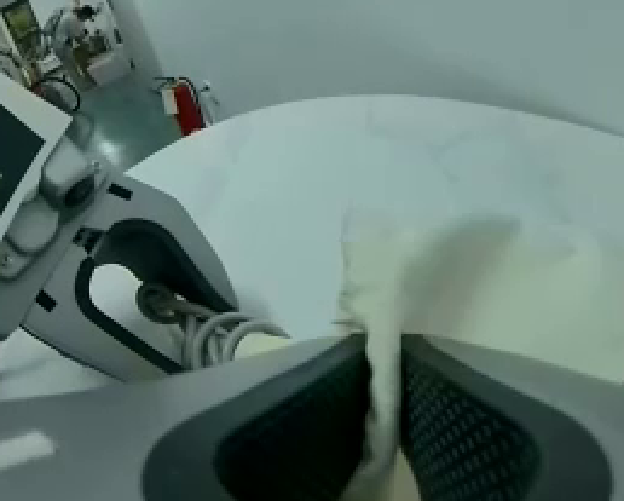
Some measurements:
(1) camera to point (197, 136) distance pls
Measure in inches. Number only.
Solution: 19.8
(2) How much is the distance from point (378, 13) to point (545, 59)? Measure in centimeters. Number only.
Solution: 25.2
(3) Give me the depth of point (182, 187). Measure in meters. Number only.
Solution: 0.422
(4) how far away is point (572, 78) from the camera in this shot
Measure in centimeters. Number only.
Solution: 26.3
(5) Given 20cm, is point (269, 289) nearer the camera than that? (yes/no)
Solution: No
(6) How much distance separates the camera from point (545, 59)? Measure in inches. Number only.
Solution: 10.8
